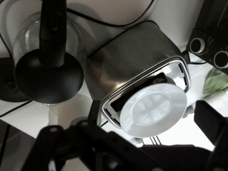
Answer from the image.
Question: Can you tell how far the plate at 153,110 is from the camera (mm)?
Answer: 435

Question: From the camera, how far is the spot at 222,147 (mm)?
Answer: 86

Question: Is the gap between the camera and the spot at 189,157 smaller than 40 millimeters? Write 1 for yes and 0 for no.
Answer: 0

Question: I need the actual distance from the plate at 153,110 to the spot at 222,147, not the on-screen one. Give it in mm.
Answer: 353

Question: camera to the spot at 142,40 distance pls
Give it in mm.
Answer: 426

Question: Length of the straight line joining the spot at 42,62 and the spot at 93,88 (mm)?
Answer: 170

Question: Please estimate how far the spot at 140,136 lies from the spot at 142,40. Give it in mm.
Answer: 249

Question: For this image, determine the depth of the spot at 62,64. Give it in mm.
Answer: 289

